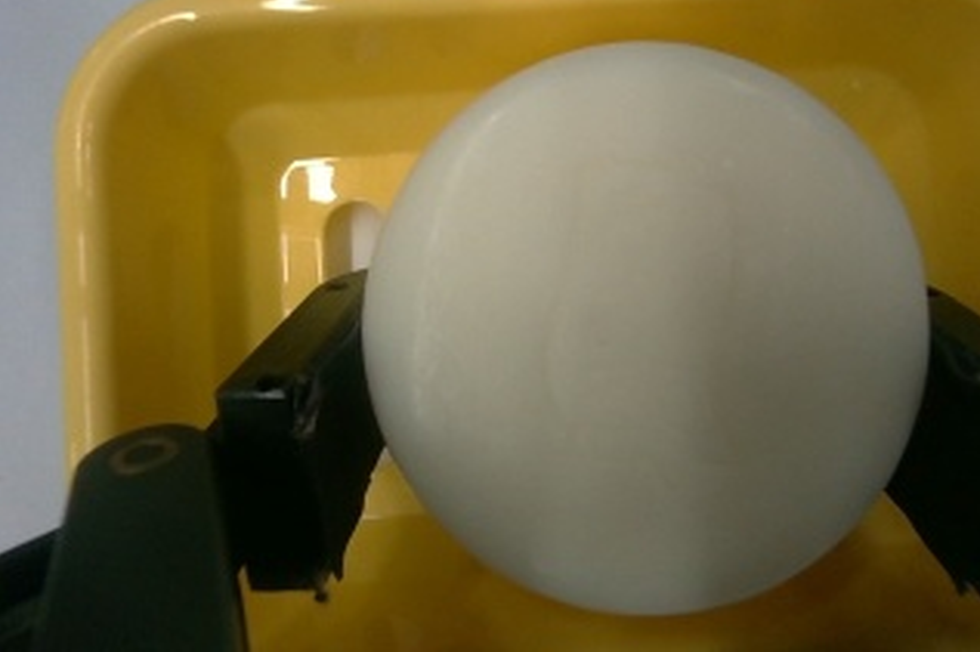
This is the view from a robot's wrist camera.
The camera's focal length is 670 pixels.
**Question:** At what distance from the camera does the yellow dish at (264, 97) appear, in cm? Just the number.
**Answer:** 9.8

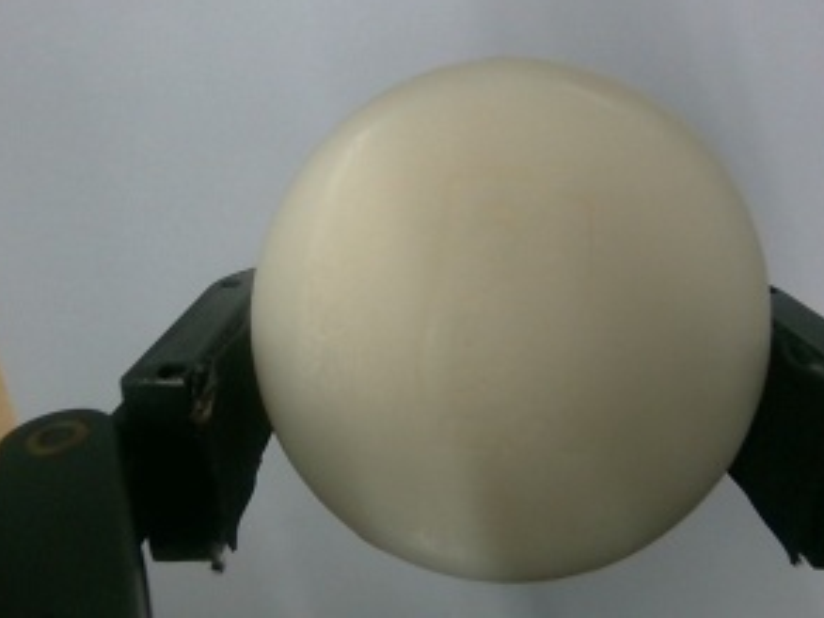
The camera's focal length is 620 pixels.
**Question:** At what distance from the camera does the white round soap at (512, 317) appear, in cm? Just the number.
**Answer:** 5.9

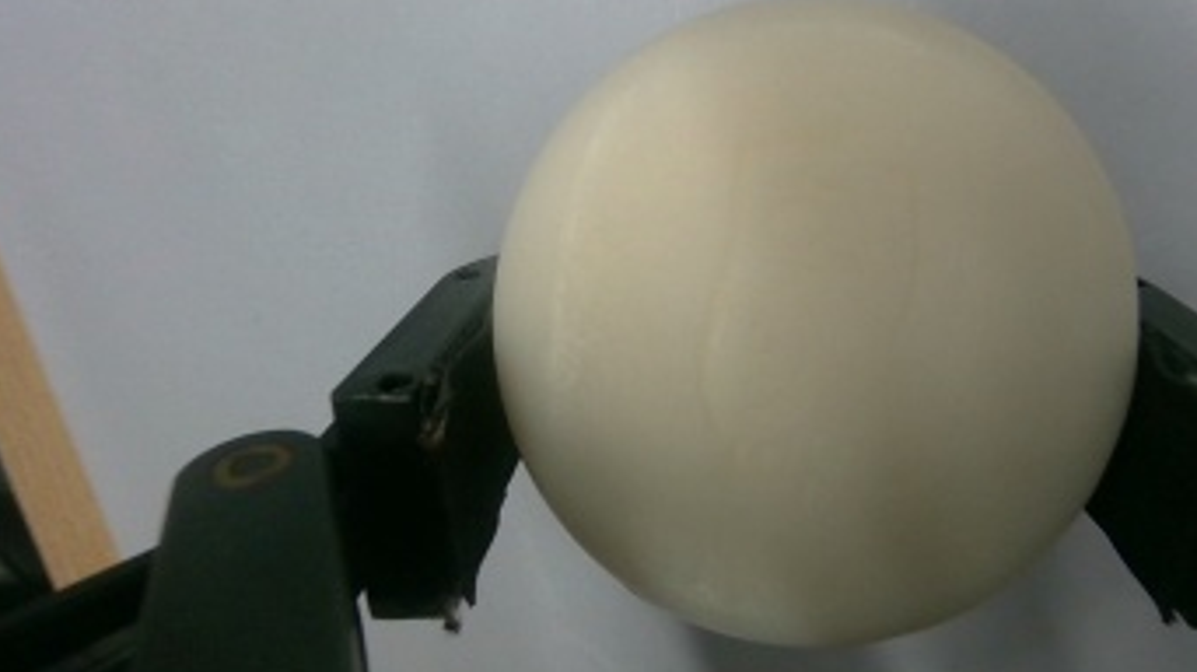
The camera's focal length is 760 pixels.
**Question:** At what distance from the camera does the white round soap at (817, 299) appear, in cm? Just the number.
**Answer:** 5.9

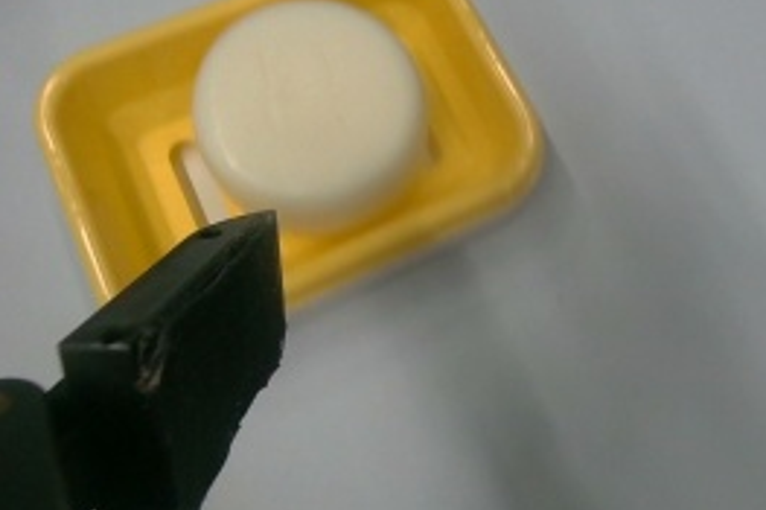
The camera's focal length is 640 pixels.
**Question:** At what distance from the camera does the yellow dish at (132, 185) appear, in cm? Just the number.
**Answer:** 19.3

